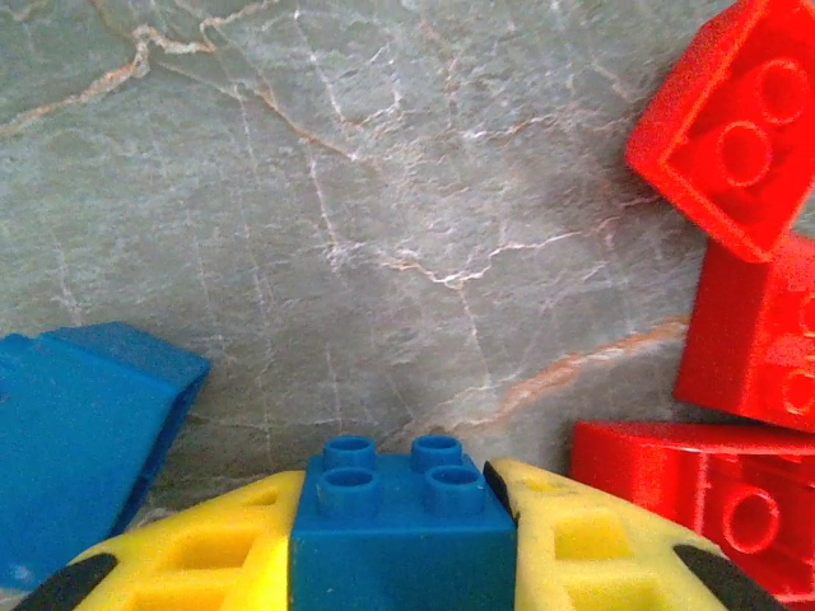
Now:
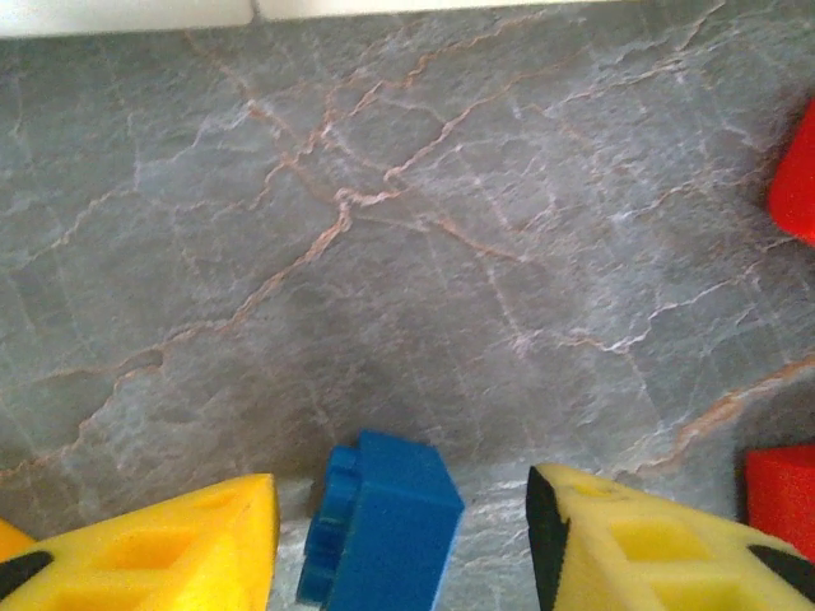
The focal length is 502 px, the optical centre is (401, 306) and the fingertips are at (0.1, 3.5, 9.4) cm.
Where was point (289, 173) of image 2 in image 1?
out of view
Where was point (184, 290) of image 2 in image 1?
out of view
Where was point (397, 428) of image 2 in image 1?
[166, 329]
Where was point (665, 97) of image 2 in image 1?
[537, 19]
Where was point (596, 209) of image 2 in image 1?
[446, 120]
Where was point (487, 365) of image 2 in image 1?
[292, 273]
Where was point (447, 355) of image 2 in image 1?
[244, 251]
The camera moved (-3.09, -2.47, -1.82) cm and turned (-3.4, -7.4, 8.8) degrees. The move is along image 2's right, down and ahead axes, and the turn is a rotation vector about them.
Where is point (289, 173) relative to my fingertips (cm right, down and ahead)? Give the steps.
Same point in image 1: out of view, so can't triangulate
Estimated depth ≈ 11.4 cm
Right of the camera = (x − centre x) × depth ÷ focal length = (289 − 401) × 11.4 ÷ 502 = -2.5 cm
Down from the camera = (y − centre y) × depth ÷ focal length = (173 − 306) × 11.4 ÷ 502 = -3.0 cm
Offset = (right, down, depth) − fingertips = (-2.5, -3.0, 11.4) − (0.1, 3.5, 9.4) = (-2.6, -6.5, 2.0) cm
Would closing now pinch that exact spot? no
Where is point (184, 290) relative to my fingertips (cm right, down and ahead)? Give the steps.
Same point in image 1: out of view, so can't triangulate
Estimated depth ≈ 11.3 cm
Right of the camera = (x − centre x) × depth ÷ focal length = (184 − 401) × 11.3 ÷ 502 = -4.9 cm
Down from the camera = (y − centre y) × depth ÷ focal length = (290 − 306) × 11.3 ÷ 502 = -0.4 cm
Offset = (right, down, depth) − fingertips = (-4.9, -0.4, 11.3) − (0.1, 3.5, 9.4) = (-5.0, -3.9, 1.9) cm
Would closing now pinch that exact spot? no
